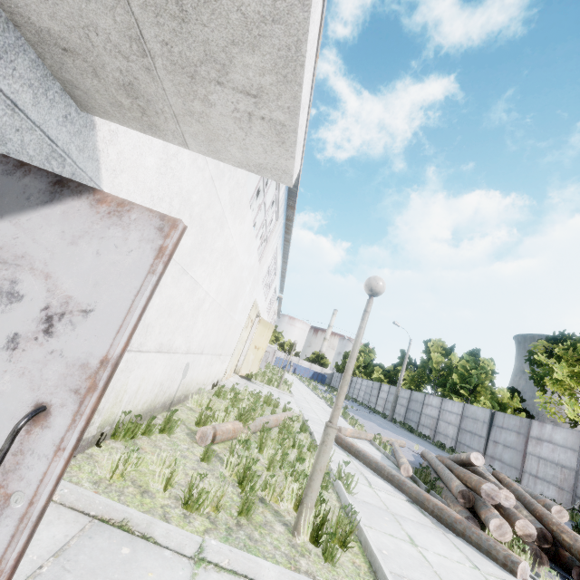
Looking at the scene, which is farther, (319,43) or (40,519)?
(319,43)

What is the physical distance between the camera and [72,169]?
202cm

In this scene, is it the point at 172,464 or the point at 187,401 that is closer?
the point at 172,464

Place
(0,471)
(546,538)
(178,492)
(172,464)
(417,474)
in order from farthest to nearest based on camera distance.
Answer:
(417,474)
(546,538)
(172,464)
(178,492)
(0,471)

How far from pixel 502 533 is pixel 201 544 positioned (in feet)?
17.9

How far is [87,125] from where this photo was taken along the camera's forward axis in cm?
202

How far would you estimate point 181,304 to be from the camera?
4.91 meters

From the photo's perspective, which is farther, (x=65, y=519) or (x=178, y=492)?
(x=178, y=492)

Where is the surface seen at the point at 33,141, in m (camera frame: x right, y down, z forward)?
(-1.52, -0.88, 1.71)

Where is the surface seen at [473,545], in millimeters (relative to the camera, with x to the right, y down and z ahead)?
(3214, 4467, 5078)

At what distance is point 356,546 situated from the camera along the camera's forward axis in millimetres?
3777

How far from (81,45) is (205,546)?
12.1ft

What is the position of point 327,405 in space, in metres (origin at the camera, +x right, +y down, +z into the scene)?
(2.79, 8.57, 21.50)

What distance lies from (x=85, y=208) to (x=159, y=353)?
3969 mm

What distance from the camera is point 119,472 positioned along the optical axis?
3270 millimetres

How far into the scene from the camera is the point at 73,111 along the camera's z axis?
189 centimetres

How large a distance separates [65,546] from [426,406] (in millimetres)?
30041

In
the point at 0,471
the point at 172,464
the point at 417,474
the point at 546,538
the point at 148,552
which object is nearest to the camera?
the point at 0,471

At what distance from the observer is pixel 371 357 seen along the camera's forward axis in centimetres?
5822

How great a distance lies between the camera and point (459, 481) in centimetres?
702

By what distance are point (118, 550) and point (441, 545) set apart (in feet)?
16.6

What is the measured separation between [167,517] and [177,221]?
10.5 feet

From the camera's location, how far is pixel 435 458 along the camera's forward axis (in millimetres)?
9734
